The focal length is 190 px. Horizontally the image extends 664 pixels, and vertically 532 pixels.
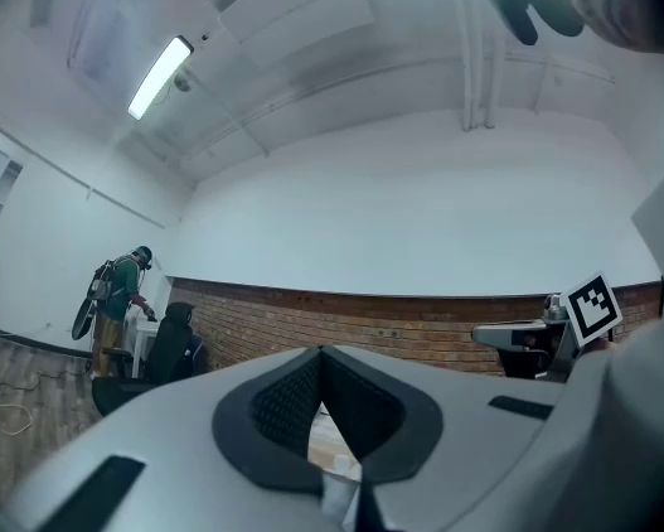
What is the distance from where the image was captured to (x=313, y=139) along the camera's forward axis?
1.924 m

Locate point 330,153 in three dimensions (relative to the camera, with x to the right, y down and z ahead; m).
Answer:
(0.003, -1.133, 1.736)

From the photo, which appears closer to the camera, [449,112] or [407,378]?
[407,378]

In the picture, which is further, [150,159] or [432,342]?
[150,159]

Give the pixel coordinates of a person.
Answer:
(116, 305)

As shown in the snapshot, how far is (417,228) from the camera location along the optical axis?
120.0 cm

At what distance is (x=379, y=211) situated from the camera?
4.397 ft

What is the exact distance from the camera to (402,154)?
1418 mm

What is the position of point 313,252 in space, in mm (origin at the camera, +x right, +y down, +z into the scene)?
(-143, -101, 1439)

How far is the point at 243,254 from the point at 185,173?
8.101ft

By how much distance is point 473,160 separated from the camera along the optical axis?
117.5 cm

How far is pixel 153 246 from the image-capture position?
2230 mm

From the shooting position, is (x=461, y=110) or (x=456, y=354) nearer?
(x=456, y=354)

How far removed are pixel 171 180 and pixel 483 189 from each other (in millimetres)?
4084

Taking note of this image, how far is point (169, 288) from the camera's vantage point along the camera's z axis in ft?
7.893

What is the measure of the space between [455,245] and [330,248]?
834mm

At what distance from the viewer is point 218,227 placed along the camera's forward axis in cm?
207.1

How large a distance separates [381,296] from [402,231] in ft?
1.526
